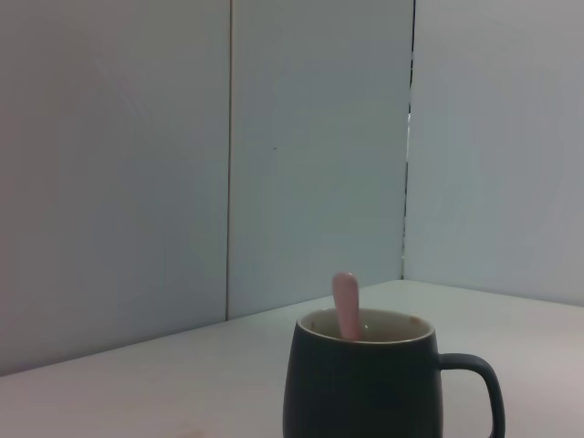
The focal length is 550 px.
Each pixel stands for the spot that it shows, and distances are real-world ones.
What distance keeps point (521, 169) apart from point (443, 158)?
0.408ft

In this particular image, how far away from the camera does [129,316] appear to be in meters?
0.563

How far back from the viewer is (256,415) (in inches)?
16.11

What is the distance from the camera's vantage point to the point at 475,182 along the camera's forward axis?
889 mm

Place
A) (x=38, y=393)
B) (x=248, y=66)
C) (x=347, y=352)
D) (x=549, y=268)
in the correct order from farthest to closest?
(x=549, y=268) → (x=248, y=66) → (x=38, y=393) → (x=347, y=352)

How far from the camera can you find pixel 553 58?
80.5 centimetres

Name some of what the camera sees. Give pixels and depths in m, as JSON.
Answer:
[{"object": "cup", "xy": [365, 384], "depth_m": 0.267}]

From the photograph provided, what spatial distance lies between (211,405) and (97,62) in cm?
32.1

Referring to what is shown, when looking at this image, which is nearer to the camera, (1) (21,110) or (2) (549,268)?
(1) (21,110)

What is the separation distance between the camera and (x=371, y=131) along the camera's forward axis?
0.865 m

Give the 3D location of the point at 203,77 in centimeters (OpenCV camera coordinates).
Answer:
(-8.9, -15.7, 60.7)

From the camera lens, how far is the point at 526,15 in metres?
0.826

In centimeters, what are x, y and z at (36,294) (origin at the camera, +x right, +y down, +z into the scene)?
(-22.0, 6.4, 49.5)

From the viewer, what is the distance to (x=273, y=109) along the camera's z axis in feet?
2.272

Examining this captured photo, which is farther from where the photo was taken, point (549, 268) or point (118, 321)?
point (549, 268)

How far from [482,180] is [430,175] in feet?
0.290

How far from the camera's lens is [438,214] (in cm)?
93.3

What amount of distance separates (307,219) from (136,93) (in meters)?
0.306
